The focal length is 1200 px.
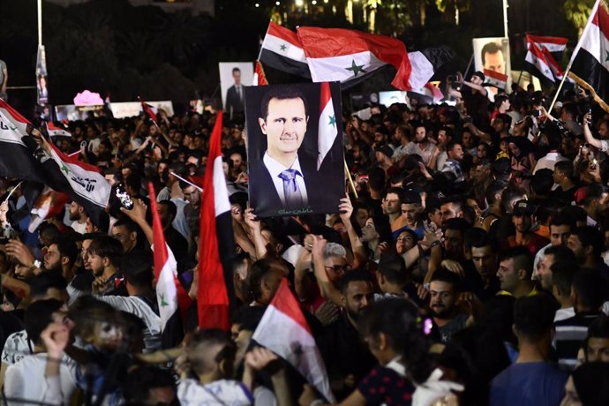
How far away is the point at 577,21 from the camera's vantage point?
4384 centimetres

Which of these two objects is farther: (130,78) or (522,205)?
(130,78)

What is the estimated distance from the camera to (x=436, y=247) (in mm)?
8711

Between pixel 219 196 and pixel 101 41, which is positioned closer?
pixel 219 196

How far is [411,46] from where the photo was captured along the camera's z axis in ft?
179

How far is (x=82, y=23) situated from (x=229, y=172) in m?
50.0

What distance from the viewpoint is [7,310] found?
837 cm

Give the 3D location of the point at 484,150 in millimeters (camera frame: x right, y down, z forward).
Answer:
(2233, -650, 14859)

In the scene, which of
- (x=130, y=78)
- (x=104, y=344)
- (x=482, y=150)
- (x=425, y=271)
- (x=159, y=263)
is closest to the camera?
(x=104, y=344)

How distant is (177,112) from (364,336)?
135 ft

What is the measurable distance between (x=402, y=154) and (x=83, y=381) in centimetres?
1083

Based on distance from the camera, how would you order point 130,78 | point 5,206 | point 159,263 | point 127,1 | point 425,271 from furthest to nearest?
point 127,1 → point 130,78 → point 5,206 → point 425,271 → point 159,263

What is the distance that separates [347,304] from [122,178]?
7197 millimetres

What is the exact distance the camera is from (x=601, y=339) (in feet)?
18.2

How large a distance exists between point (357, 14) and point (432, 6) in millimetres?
4110

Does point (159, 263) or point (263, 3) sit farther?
point (263, 3)

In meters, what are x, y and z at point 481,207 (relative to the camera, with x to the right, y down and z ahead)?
(1.79, 0.05, 12.16)

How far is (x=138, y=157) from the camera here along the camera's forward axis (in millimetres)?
19672

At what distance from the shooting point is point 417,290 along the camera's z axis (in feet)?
25.8

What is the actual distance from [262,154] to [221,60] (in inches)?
2055

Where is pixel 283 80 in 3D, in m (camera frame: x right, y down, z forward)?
(-0.95, -5.59, 54.97)

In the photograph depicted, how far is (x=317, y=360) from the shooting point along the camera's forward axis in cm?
600

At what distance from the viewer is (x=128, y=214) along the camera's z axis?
35.5ft
